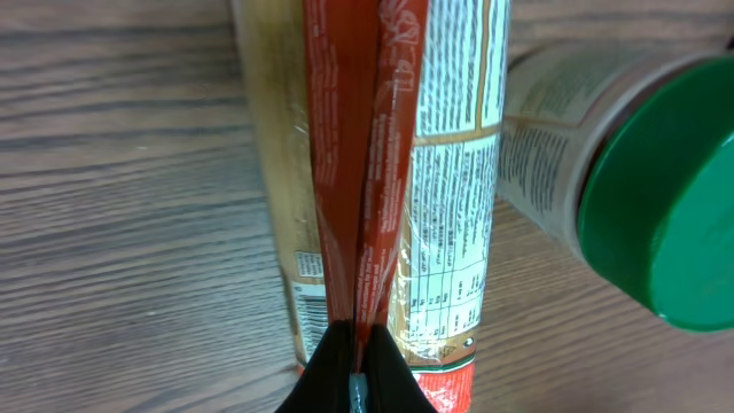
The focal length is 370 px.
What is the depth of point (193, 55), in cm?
11.8
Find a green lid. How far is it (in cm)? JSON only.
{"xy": [656, 210], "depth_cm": 7.8}
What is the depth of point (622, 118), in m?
0.09
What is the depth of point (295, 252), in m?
0.13
